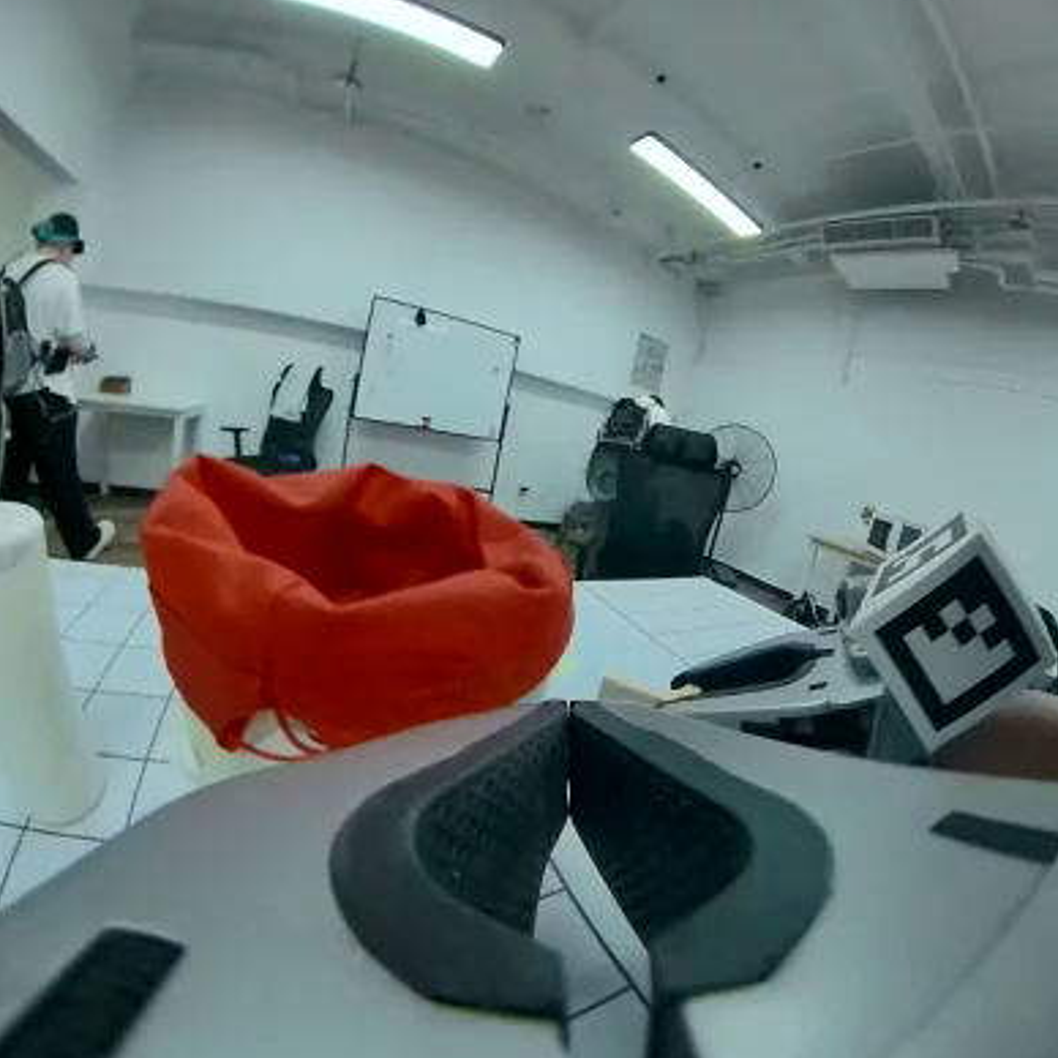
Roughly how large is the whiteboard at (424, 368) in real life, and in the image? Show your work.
True size ≈ 112.7 cm
Opposite edges: (362, 357), (507, 384)
Apparent size = √((507 - 362)² + (384 - 357)²) = 147 px
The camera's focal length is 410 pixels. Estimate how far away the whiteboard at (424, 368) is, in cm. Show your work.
Distance = focal length · true size / apparent size = 410 · 112.7 / 147 = 314.3 cm
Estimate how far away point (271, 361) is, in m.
2.465
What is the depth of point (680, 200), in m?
3.060
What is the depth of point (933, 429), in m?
2.548
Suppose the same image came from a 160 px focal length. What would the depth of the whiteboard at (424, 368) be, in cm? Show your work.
Distance = focal length · true size / apparent size = 160 · 112.7 / 147 = 122.7 cm
